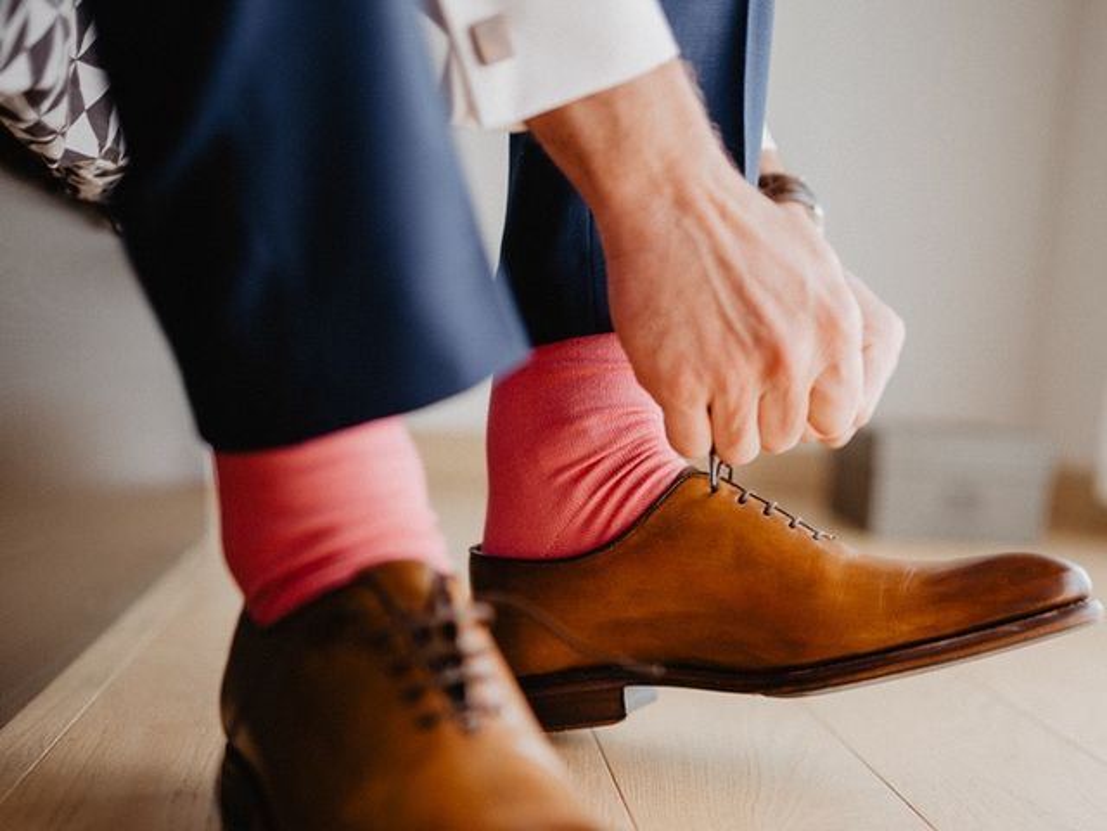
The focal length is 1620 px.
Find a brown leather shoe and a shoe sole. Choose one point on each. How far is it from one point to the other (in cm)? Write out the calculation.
Brown leather shoe: pixel (751, 606), depth ≈ 79.3 cm
Shoe sole: pixel (784, 682), depth ≈ 79.1 cm
Gap in the image plane ≈ 4.0 cm
Depth gap = 79.3 − 79.1 = 0.2 cm
Straight-line distance = √(gap in the image plane² + depth gap²) = √(4.0² + 0.2²) = 4.0 cm
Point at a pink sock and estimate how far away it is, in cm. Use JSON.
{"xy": [324, 515], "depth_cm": 60.7}
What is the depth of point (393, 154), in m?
0.554
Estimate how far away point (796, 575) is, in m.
0.792
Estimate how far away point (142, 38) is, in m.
0.555
